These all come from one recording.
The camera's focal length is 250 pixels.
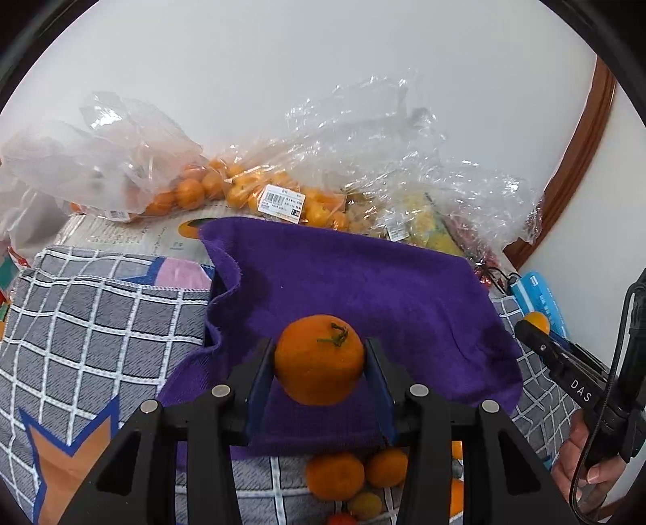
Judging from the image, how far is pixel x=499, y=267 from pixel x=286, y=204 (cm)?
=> 38.9 centimeters or so.
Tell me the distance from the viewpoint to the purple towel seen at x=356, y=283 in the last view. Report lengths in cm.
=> 27.1 centimeters, roughly.
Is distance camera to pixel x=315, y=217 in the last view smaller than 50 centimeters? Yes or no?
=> Yes
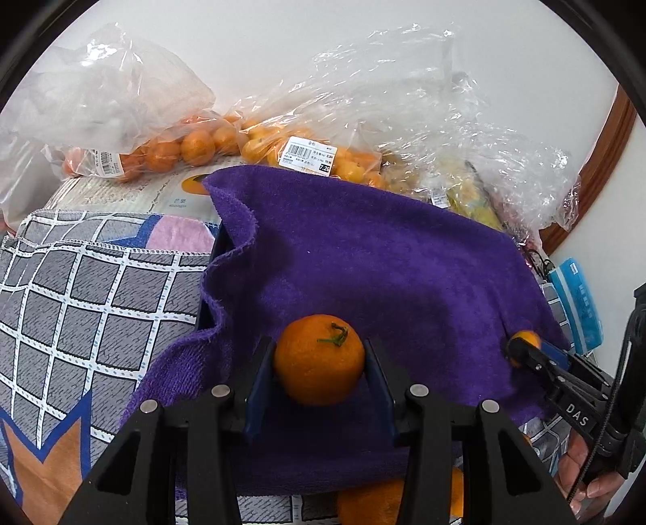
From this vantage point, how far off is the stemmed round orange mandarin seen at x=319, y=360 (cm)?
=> Roughly 9.7 centimeters.
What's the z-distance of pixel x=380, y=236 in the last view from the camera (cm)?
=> About 21.7 centimeters from the camera.
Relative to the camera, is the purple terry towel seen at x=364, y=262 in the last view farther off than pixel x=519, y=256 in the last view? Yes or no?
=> No
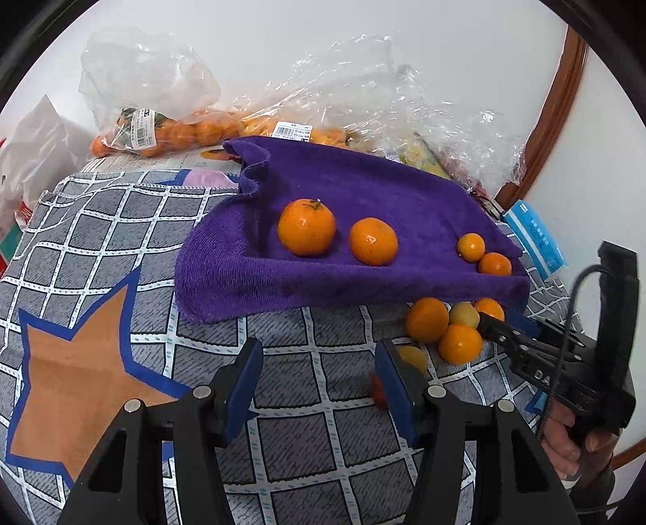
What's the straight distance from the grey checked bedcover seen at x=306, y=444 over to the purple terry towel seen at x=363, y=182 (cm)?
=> About 29.5 centimeters apart.
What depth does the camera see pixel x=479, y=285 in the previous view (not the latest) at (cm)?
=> Pixel x=479, y=285 in the previous view (not the latest) sits about 22.1 centimeters away.
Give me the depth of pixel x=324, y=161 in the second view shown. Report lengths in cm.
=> Somewhere near 23.0 centimeters.
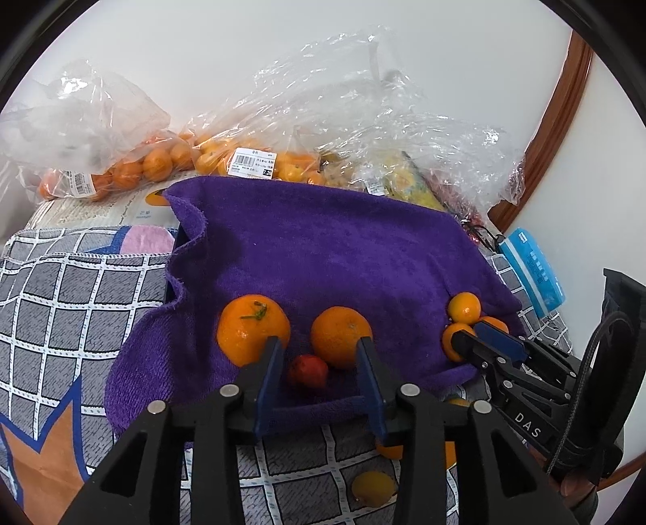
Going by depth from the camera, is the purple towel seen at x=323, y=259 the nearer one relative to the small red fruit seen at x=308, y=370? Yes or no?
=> No
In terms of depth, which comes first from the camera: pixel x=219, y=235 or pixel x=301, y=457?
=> Pixel x=301, y=457 is closer to the camera.
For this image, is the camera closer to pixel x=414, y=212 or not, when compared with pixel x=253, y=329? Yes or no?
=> No
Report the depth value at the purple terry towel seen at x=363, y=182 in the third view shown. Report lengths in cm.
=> Roughly 30.2 centimeters.
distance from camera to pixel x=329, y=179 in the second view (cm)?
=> It's roughly 19.5 centimeters from the lens.
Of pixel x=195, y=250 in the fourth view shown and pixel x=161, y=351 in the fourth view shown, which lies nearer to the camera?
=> Going with pixel x=161, y=351 in the fourth view shown.
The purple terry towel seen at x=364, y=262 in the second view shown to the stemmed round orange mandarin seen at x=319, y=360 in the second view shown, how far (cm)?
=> Around 11.2 centimeters, point to point.
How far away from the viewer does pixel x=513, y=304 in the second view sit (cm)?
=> The camera is 21.9 centimeters from pixel x=513, y=304 in the second view.
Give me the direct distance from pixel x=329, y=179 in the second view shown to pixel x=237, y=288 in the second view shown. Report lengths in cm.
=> I get 12.5 centimeters.
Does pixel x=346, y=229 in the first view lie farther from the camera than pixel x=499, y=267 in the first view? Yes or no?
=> No
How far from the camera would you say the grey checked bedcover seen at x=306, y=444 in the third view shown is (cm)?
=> 10.5 centimeters from the camera.
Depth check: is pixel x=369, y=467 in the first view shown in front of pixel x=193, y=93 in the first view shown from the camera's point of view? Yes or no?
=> Yes
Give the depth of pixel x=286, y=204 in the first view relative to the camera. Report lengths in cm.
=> The depth is 29.1 centimeters.
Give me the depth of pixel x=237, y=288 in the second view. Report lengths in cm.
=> It's about 12.1 centimeters away.
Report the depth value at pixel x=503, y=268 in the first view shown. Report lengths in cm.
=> Close to 45.3 centimeters.
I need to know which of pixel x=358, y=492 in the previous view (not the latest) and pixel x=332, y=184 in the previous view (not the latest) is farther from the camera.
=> Pixel x=332, y=184 in the previous view (not the latest) is further.
